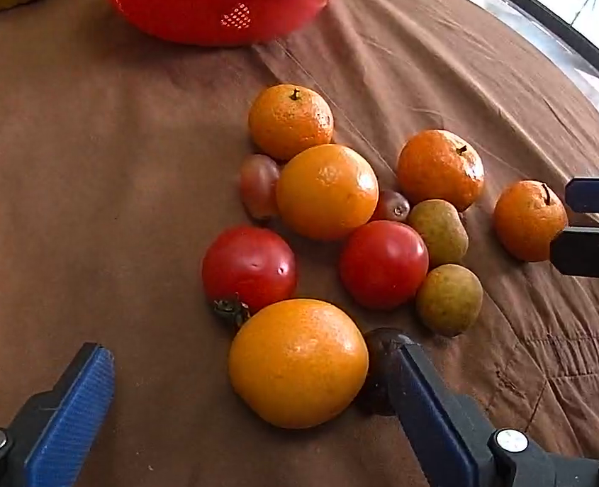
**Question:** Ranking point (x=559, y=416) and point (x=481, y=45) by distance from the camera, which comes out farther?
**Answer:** point (x=481, y=45)

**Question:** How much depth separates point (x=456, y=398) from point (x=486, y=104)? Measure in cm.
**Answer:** around 17cm

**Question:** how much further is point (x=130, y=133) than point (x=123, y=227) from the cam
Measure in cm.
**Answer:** around 3cm

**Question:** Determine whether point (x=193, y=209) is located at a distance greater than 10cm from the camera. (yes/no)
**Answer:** yes

